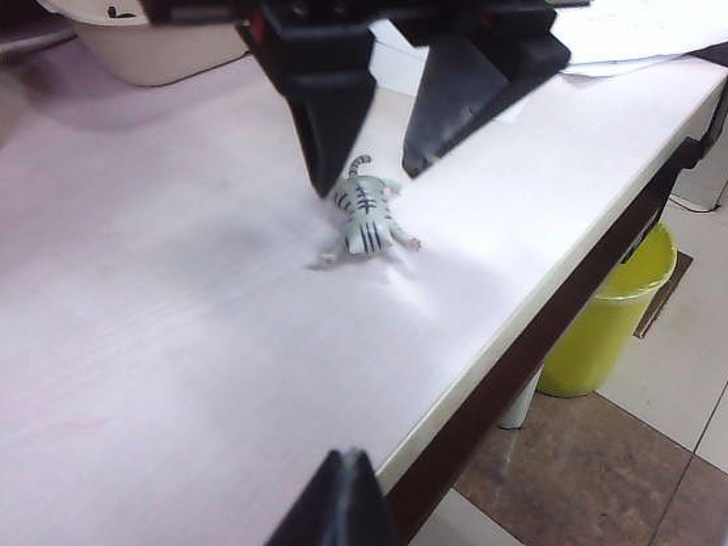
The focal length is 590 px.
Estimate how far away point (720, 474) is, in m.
0.948
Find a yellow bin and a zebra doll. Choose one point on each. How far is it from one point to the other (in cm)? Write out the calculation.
Yellow bin: pixel (621, 311), depth ≈ 85.8 cm
Zebra doll: pixel (365, 215), depth ≈ 25.7 cm
Offset in the image plane ≈ 34.6 cm
Depth offset = 85.8 − 25.7 = 60.1 cm
Total distance = √(offset in the image plane² + depth offset²) = √(34.6² + 60.1²) = 69.3 cm
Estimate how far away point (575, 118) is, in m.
0.346
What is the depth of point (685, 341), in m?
1.134
